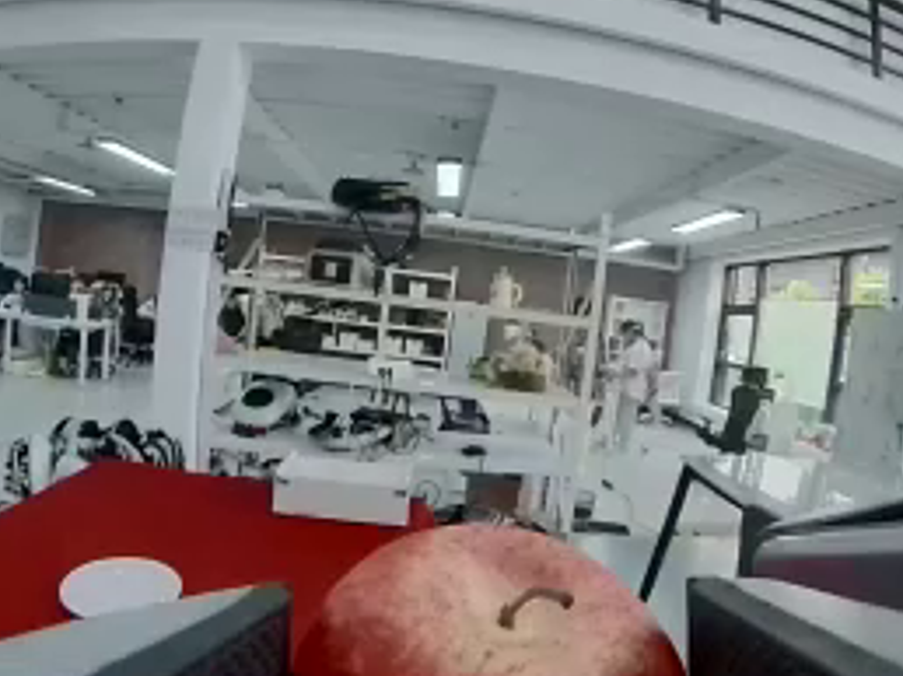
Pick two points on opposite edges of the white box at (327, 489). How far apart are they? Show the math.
Physical size ≈ 24.3 cm
Edges: (274, 487), (407, 494)
Size in pixels = √((407 - 274)² + (494 - 487)²) = 133 px
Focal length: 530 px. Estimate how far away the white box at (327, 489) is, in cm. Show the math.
Distance from the camera = focal length × physical size / size in pixels = 530 × 24.3 / 133 = 96.8 cm
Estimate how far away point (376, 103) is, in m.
3.813
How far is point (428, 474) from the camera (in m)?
2.798
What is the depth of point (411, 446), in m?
2.819
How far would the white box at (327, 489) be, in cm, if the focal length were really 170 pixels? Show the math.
Distance from the camera = focal length × physical size / size in pixels = 170 × 24.3 / 133 = 31.1 cm
